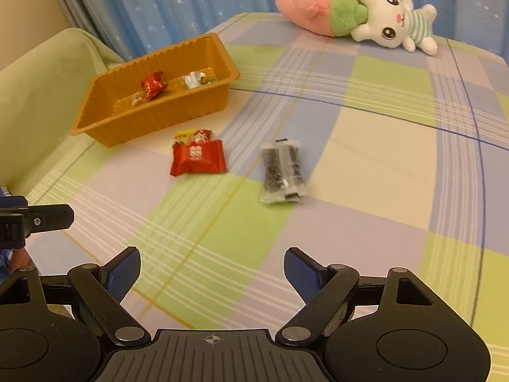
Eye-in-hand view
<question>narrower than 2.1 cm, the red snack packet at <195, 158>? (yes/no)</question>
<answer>No.</answer>
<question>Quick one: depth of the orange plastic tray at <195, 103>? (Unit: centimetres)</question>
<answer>41.0 cm.</answer>
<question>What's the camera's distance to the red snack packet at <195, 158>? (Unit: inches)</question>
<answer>13.5 in.</answer>
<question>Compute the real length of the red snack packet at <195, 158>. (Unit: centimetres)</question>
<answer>6.3 cm.</answer>
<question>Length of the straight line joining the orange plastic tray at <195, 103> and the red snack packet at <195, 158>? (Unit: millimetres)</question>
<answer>111 mm.</answer>
